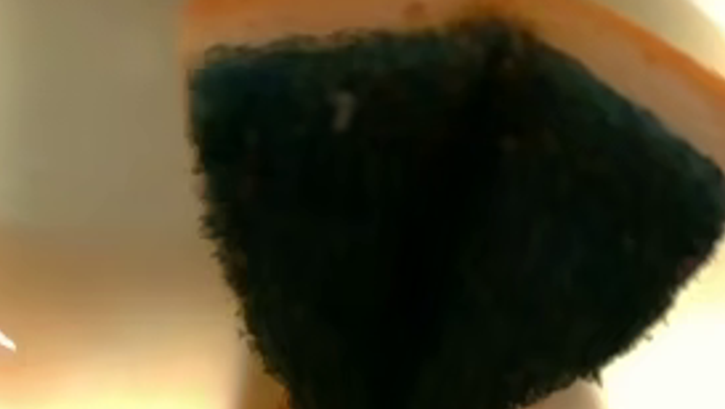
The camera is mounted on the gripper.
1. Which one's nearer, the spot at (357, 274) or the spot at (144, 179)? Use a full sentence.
Looking at the spot at (357, 274) and the spot at (144, 179), the camera sits closer to the spot at (357, 274).
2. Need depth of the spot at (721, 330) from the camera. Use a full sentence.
Measured from the camera, the spot at (721, 330) is 0.12 m away.
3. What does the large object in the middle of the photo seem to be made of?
It seems to be made of a fuzzy, fibrous material, like fabric or bristles.
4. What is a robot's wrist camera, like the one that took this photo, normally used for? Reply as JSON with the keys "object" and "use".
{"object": "wrist camera", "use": "seeing what the gripper is near or handling"}
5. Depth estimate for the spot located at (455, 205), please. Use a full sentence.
Relative to the camera, the spot located at (455, 205) sits at a depth of 0.07 m.
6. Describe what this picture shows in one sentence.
A blurry close-up shows a large, dark, fuzzy-edged object with an orange-tan band along its top, against a pale grey, tan and brightly lit background.
